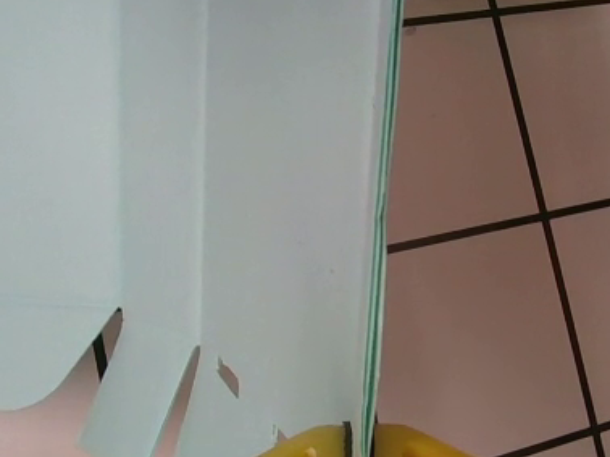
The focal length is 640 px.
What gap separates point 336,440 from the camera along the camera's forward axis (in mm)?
85

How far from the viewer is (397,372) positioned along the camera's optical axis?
10.62 inches

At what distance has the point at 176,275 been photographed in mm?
207

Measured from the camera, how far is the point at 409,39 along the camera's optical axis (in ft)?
0.948

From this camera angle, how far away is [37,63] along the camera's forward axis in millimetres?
213

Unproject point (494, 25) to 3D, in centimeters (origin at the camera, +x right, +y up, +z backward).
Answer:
(9.0, 9.6, -29.7)

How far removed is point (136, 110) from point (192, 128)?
0.096ft

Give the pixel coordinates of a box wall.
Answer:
(267, 128)

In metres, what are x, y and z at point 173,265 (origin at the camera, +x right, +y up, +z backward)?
(-0.042, -0.012, -0.208)

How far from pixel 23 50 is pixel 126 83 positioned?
1.39 inches

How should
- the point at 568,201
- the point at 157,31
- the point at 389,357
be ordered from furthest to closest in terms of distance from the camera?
the point at 568,201 → the point at 389,357 → the point at 157,31

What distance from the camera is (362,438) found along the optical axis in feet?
0.251

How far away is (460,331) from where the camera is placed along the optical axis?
0.275 metres

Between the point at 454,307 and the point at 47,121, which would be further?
the point at 454,307

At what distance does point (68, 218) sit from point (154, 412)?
7.3 centimetres

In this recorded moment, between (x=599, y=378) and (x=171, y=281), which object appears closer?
(x=171, y=281)

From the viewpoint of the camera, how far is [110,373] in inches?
8.60

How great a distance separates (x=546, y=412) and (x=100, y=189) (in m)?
0.208
